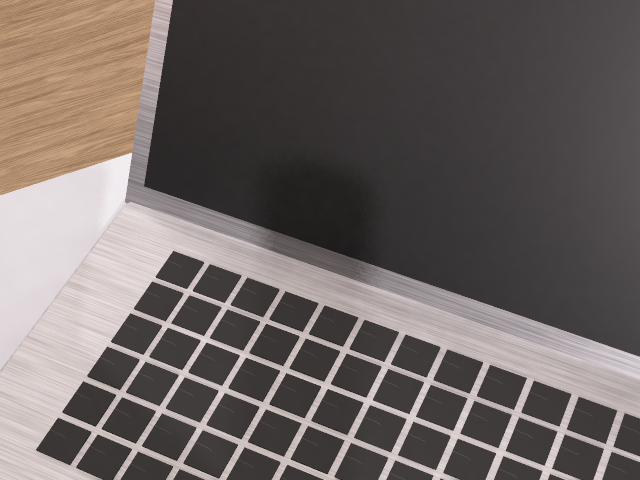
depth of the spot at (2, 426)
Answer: 46.1 cm
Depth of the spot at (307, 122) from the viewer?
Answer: 49.0 cm
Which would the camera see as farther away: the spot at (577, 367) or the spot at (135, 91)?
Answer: The spot at (135, 91)
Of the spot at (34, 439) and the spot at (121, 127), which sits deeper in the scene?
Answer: The spot at (121, 127)
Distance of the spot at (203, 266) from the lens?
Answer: 51.0 cm
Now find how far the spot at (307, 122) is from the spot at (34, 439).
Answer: 17.5 cm
